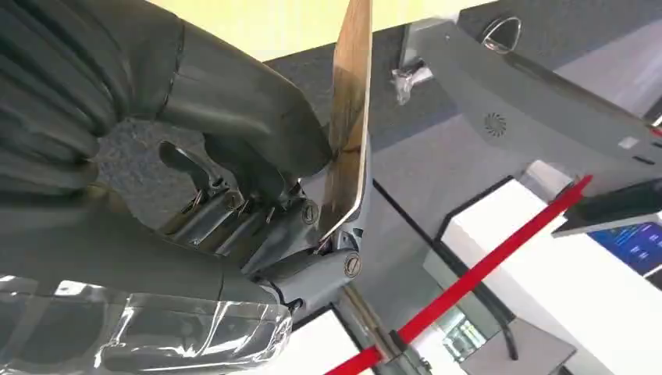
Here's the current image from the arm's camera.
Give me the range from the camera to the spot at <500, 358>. 110 cm.
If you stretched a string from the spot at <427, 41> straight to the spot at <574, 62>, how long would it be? 190 cm.
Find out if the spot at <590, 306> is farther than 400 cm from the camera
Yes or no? No.
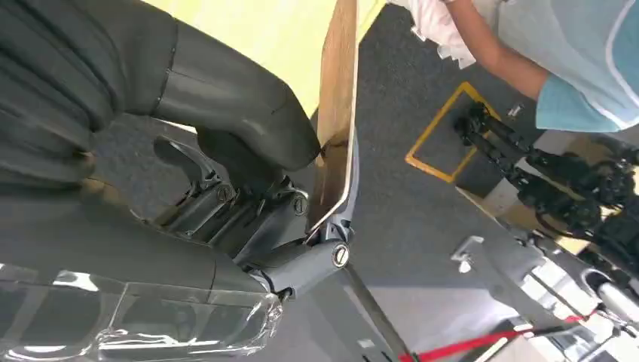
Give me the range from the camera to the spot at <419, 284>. 322 cm.
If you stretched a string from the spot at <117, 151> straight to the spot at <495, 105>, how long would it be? 215 cm.
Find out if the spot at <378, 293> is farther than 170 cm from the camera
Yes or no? Yes.
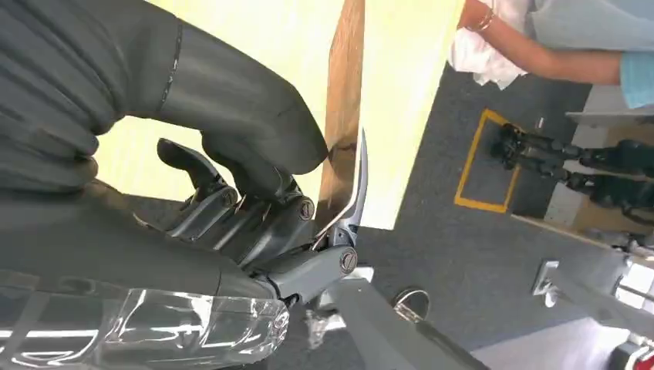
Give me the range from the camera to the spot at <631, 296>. 433 cm.
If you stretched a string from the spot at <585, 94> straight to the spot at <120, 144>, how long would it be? 316 cm.
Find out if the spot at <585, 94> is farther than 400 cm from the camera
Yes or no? No.
